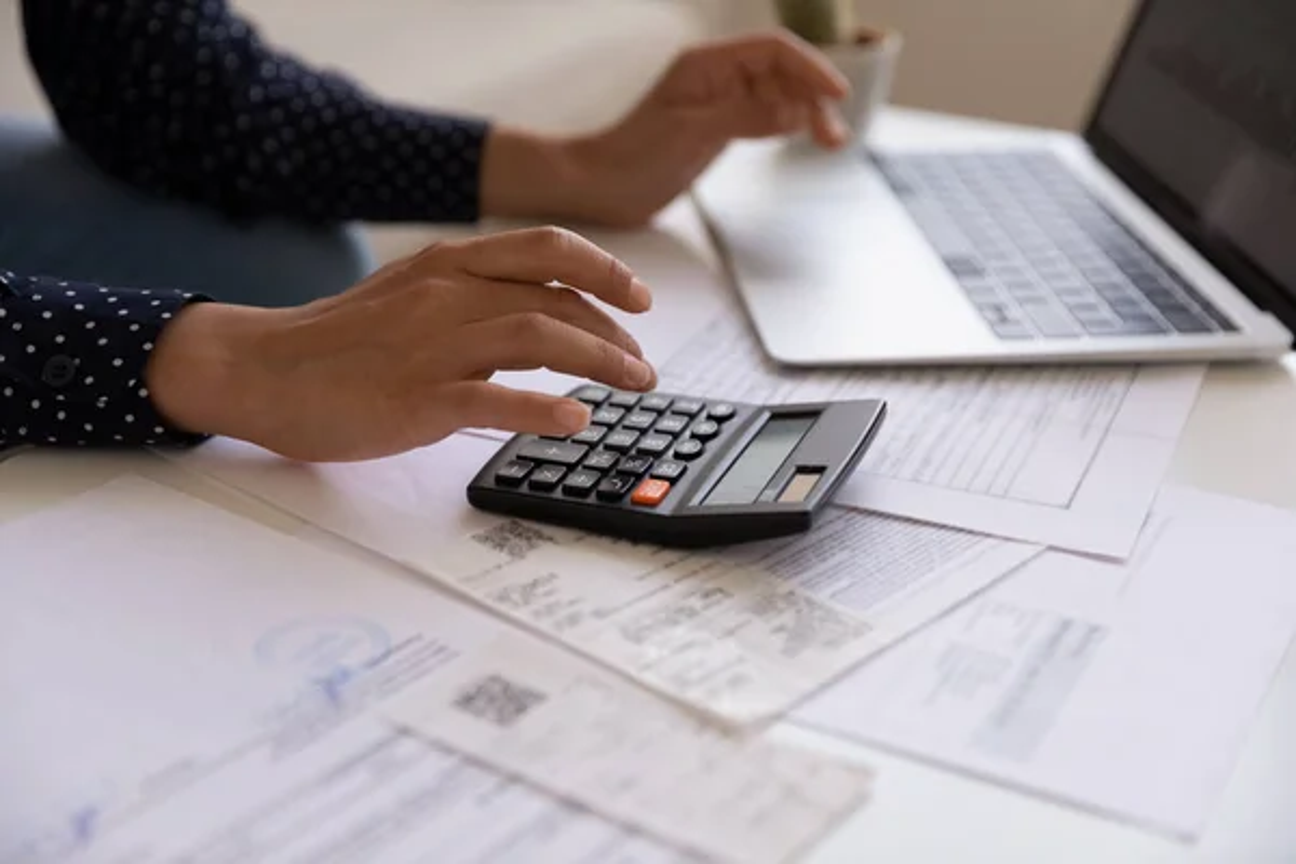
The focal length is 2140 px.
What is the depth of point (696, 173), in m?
0.96
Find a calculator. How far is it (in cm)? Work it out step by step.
Pixel: (681, 467)
Endpoints: (469, 484), (862, 454)
Size in pixels = sqrt((862 - 469)^2 + (484 - 454)^2) = 394 px
True size ≈ 12.8 cm
Depth = focal length * true size / size in pixels = 2140 * 12.8 / 394 = 69.5 cm
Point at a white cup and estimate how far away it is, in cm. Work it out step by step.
Pixel: (867, 74)
Endpoints: (858, 141), (871, 29)
Size in pixels = sqrt((871 - 858)^2 + (141 - 29)^2) = 113 px
True size ≈ 5.5 cm
Depth = focal length * true size / size in pixels = 2140 * 5.5 / 113 = 104.2 cm
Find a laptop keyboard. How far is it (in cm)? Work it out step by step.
Pixel: (1042, 251)
Endpoints: (878, 160), (1232, 329)
Size in pixels = sqrt((1232 - 878)^2 + (329 - 160)^2) = 392 px
True size ≈ 16.3 cm
Depth = focal length * true size / size in pixels = 2140 * 16.3 / 392 = 89.0 cm
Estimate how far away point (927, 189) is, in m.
0.98
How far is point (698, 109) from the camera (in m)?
0.95
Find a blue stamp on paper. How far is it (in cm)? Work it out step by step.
Pixel: (325, 651)
Endpoints: (255, 653), (389, 649)
Size in pixels = sqrt((389 - 255)^2 + (653 - 649)^2) = 134 px
True size ≈ 3.9 cm
Depth = focal length * true size / size in pixels = 2140 * 3.9 / 134 = 62.3 cm
